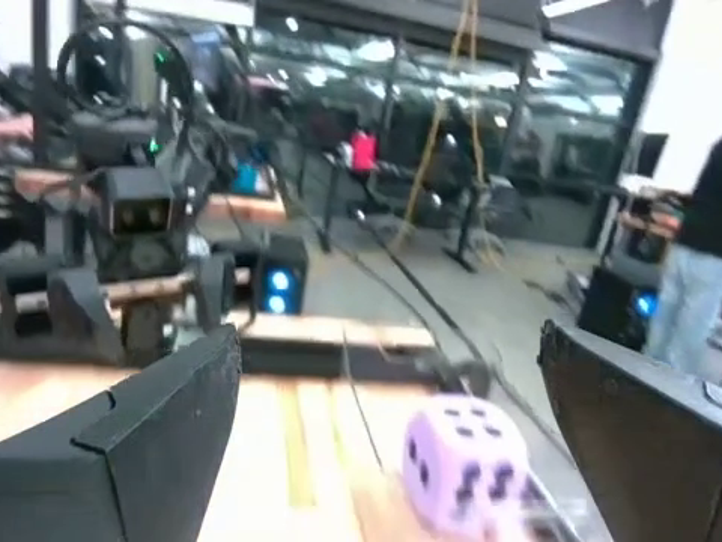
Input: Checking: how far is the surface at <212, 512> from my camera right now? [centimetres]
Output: 37.5 centimetres.
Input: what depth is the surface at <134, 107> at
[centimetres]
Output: 39.0 centimetres.
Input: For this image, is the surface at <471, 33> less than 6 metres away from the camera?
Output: Yes.
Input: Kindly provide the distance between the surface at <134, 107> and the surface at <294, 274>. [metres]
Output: 1.850 metres.
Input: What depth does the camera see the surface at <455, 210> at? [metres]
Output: 4.569 metres.
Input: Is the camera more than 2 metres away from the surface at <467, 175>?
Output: Yes.
